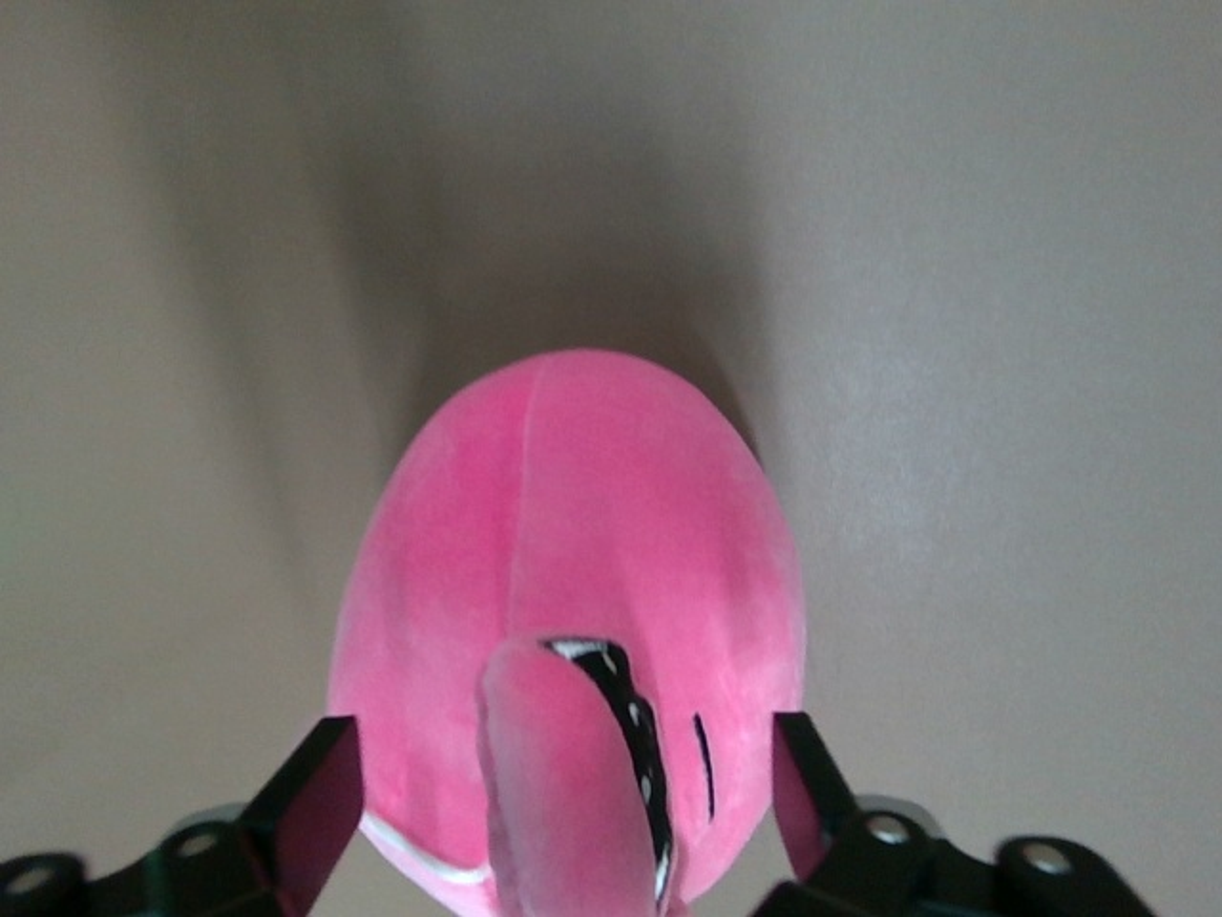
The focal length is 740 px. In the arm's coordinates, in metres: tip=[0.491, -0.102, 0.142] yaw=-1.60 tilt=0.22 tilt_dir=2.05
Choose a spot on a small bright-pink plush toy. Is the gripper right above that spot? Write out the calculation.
Small bright-pink plush toy: at (569, 640)
Spot straight below the gripper: (567, 730)
Gap right in the picture ~ 0.003 m
Gap up in the picture ~ 0.026 m
Picture right, in the arm's axes = (cos(yaw), sin(yaw)) = (cos(-1.60), sin(-1.60)) = (-0.029, -1.000)
Picture up, in the arm's axes = (-sin(yaw), cos(yaw)) = (1.000, -0.029)
Move = gap right * picture right + gap up * picture up = 0.003 * (-0.029, -1.000) + 0.026 * (1.000, -0.029) = (0.026, -0.004) m
New position = tip + move = (0.491, -0.102) + (0.026, -0.004) = (0.517, -0.106) m
Distance to move = sqrt(0.026**2 + (-0.004)**2) = 0.026 m
Lined up (within 0.02 m)? 0.026 >= 0.02, so no
